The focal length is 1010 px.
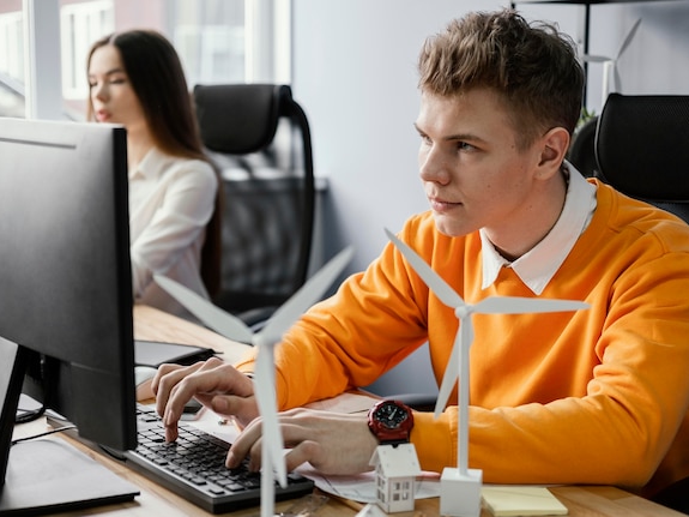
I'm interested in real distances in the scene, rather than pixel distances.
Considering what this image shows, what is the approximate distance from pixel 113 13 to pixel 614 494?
2749mm

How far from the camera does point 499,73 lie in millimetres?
1379

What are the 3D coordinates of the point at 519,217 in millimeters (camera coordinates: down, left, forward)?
(-59, -254, 1465)

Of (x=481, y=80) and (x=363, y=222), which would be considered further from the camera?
(x=363, y=222)

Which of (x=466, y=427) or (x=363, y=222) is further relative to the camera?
(x=363, y=222)

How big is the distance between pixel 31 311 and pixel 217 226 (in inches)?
65.3

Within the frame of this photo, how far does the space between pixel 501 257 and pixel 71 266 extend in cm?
71

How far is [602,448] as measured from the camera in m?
1.19

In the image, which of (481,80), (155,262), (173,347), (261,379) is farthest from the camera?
(155,262)

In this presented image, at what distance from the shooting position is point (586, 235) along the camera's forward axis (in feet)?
4.71

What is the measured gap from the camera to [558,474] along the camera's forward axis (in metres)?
1.18

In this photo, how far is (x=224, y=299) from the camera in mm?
2747

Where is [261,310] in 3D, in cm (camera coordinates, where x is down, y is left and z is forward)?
(13, 20, 247)

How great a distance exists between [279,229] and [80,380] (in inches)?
65.7

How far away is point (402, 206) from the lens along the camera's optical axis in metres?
3.40

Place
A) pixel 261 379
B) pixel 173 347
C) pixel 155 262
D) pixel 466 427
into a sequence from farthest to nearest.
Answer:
pixel 155 262, pixel 173 347, pixel 466 427, pixel 261 379

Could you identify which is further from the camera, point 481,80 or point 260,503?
point 481,80

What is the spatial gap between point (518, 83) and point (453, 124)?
11 cm

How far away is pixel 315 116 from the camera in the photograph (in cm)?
378

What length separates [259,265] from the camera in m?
2.71

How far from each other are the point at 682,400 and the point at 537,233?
335 millimetres

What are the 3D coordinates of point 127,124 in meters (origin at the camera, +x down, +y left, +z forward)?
(-0.36, 0.59, 2.73)

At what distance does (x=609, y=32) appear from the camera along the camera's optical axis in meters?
2.63
